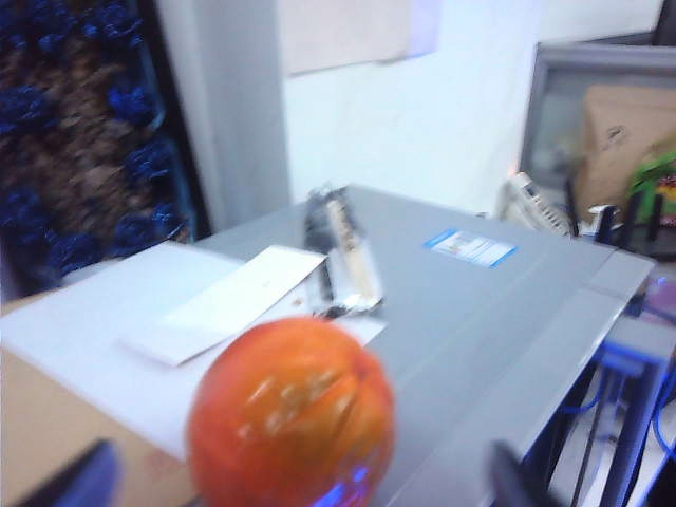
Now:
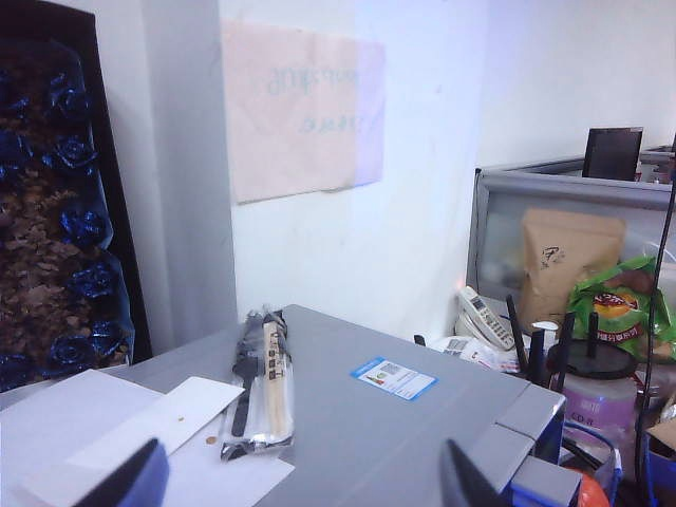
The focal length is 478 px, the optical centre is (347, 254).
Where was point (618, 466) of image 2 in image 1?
out of view
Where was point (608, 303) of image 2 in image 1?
[674, 185]
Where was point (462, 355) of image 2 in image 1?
hidden
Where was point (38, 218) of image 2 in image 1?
[88, 93]
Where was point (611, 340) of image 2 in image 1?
[673, 223]
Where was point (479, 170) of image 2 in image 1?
[539, 44]
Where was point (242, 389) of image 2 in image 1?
[320, 257]
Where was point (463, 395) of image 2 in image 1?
[546, 263]
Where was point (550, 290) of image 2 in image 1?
[610, 174]
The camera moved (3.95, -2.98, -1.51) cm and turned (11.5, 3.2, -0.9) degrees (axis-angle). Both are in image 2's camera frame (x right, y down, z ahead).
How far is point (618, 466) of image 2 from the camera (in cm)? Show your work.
In image 1: out of view, so can't triangulate
Depth by eye ≈ 54.3 cm
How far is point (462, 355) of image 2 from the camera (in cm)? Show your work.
In image 1: hidden, so can't triangulate
Depth by eye ≈ 95.8 cm
